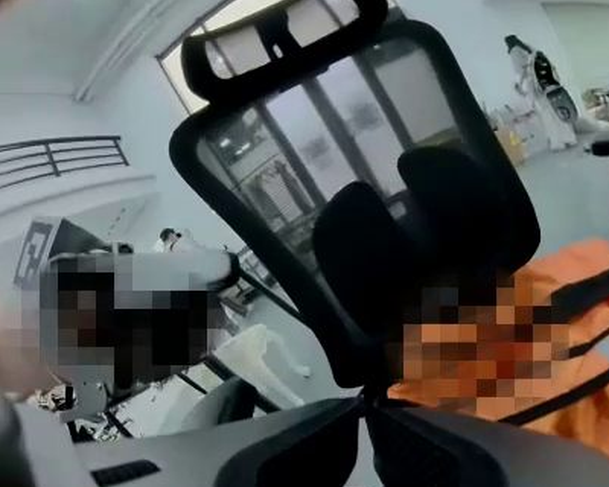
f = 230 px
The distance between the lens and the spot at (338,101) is 36.9 cm.
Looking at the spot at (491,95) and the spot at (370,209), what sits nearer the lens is the spot at (370,209).
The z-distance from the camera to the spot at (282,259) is 35.8 cm.
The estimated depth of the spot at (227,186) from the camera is 38.2 cm.
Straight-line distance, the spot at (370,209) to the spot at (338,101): 19.7 cm.
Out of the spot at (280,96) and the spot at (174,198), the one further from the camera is the spot at (174,198).
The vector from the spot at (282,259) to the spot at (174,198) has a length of 425.7 cm.
